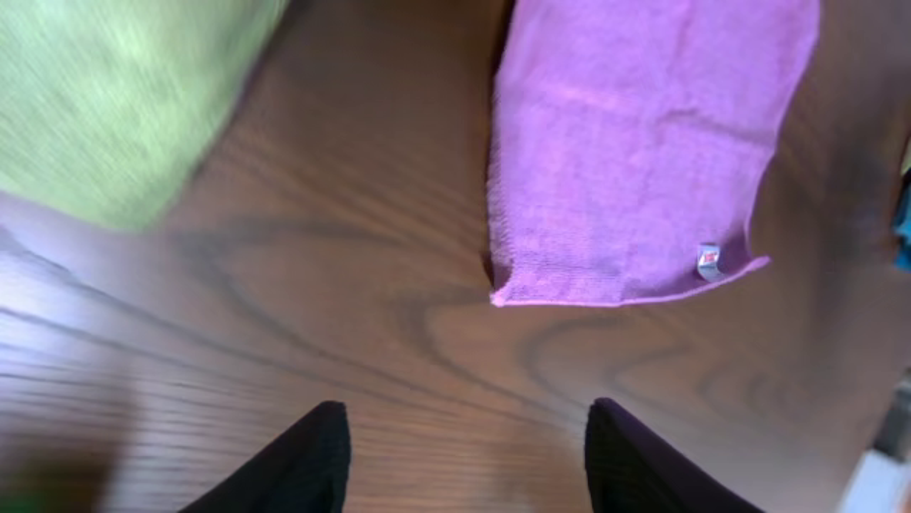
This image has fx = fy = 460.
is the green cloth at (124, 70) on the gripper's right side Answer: No
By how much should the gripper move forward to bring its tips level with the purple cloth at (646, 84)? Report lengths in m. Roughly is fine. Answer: Roughly 0.25 m ahead of the tips.
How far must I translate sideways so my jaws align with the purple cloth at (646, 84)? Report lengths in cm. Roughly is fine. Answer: 12 cm right, roughly.
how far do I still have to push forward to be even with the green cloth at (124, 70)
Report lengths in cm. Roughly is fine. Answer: The green cloth at (124, 70) is 8 cm ahead.
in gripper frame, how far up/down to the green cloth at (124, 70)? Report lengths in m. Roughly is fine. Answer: The gripper should go 0.06 m up.
